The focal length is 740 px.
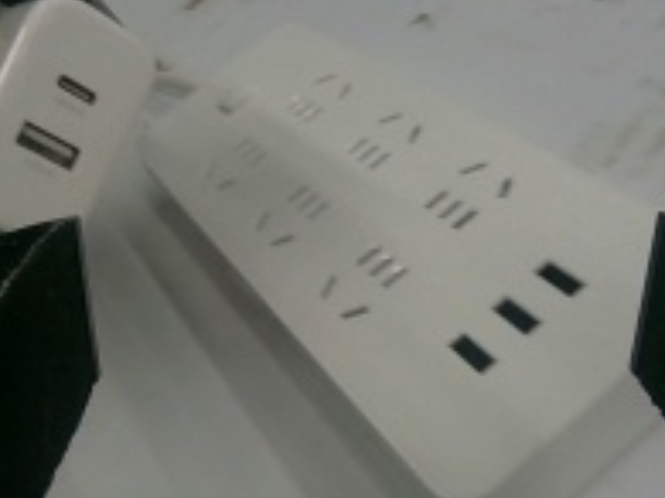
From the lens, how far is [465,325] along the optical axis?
0.593 ft

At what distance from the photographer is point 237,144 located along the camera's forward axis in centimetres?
27.3

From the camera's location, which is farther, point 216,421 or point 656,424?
point 216,421

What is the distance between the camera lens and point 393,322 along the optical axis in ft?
0.625

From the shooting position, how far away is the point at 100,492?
230mm

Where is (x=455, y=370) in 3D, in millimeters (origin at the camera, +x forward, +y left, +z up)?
(174, -29, -29)

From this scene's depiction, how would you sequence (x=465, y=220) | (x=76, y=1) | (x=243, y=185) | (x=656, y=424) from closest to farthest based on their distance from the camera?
(x=76, y=1), (x=656, y=424), (x=465, y=220), (x=243, y=185)

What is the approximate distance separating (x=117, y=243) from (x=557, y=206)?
19.3 centimetres

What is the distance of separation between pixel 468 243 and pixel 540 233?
0.018 meters

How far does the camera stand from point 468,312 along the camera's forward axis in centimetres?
18.3

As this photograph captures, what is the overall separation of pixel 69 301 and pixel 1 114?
0.057 metres

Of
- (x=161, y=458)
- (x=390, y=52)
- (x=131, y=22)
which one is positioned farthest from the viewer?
(x=131, y=22)

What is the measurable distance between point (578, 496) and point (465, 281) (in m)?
0.058

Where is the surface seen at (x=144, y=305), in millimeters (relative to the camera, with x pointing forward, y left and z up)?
(281, 72, -22)

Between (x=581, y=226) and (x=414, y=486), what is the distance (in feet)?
0.257

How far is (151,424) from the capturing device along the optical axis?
24.0 centimetres

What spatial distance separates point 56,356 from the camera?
0.309 feet

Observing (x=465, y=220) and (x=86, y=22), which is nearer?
(x=86, y=22)

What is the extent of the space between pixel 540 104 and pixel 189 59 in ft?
0.673

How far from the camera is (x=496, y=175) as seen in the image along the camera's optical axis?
210 mm

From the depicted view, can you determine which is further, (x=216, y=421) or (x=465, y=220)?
(x=216, y=421)

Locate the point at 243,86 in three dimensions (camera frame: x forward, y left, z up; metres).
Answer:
(0.296, 0.035, 0.063)

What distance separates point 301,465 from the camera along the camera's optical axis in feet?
0.681
